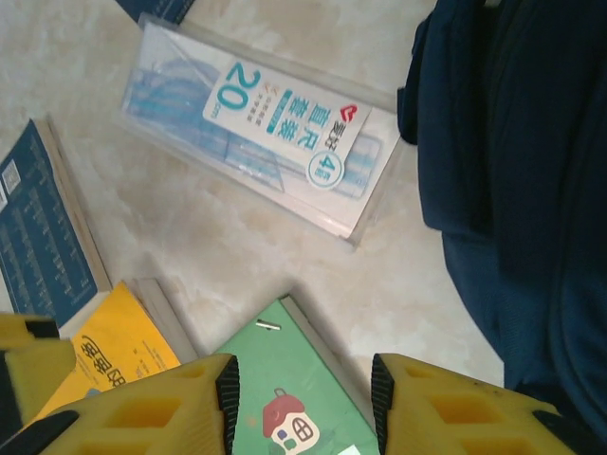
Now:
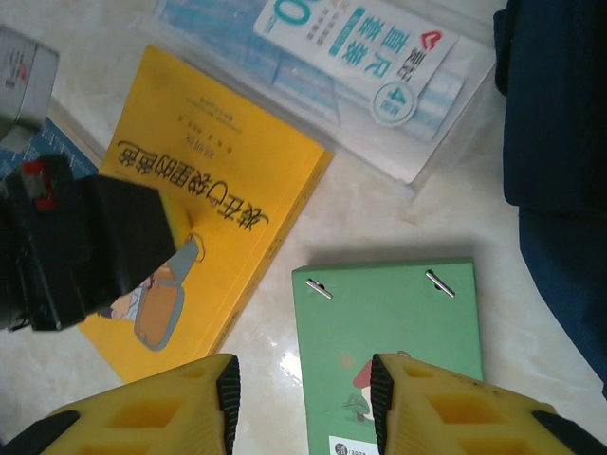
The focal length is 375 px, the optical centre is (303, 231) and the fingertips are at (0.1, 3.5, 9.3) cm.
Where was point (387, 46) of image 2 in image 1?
[314, 122]
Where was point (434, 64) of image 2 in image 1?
[354, 133]
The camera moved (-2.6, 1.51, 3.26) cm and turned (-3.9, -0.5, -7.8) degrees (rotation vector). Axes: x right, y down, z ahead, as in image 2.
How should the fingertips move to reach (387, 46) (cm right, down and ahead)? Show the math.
In image 1: (314, 122)
Lens distortion: small
With the camera's turn undone = (314, 122) rotated by (3.9, 0.5, 7.8) degrees = (334, 97)
Disparity in x = 334 − 387 = -53 px
Pixels from centre = 334 − 303 = 31 px
Depth = (focal length × move right − pixels from centre × move ahead) ÷ disparity = (375 × (-2.6) − 31 × 3.26) ÷ (-53) = (-975 − 101.06) ÷ (-53) = -1076.06 ÷ (-53) = 20.3 cm
Right of the camera = (x − centre x) × depth ÷ focal length = (387 − 303) × 20.3 ÷ 375 = 4.5 cm
Down from the camera = (y − centre y) × depth ÷ focal length = (46 − 231) × 20.3 ÷ 375 = -10.0 cm
Offset = (right, down, depth) − fingertips = (4.5, -10.0, 20.3) − (0.1, 3.5, 9.3) = (4.4, -13.5, 11.0) cm
If I closed now, would that point be between the fingertips? no
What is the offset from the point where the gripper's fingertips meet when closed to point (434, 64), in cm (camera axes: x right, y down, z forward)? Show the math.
In image 1: (354, 133)
Lens distortion: small
With the camera's turn undone = (354, 133) rotated by (3.9, 0.5, 7.8) degrees = (373, 113)
Disparity in x = 373 − 434 = -61 px
Pixels from centre = 373 − 303 = 70 px
Depth = (focal length × move right − pixels from centre × move ahead) ÷ disparity = (375 × (-2.6) − 70 × 3.26) ÷ (-61) = (-975 − 228.2) ÷ (-61) = -1203.2 ÷ (-61) = 19.7 cm
Right of the camera ≈ 7.0 cm
Down from the camera ≈ -8.9 cm
Offset = (right, down, depth) − fingertips = (7.0, -8.9, 19.7) − (0.1, 3.5, 9.3) = (6.9, -12.4, 10.4) cm
If I closed now, would that point be between the fingertips? no
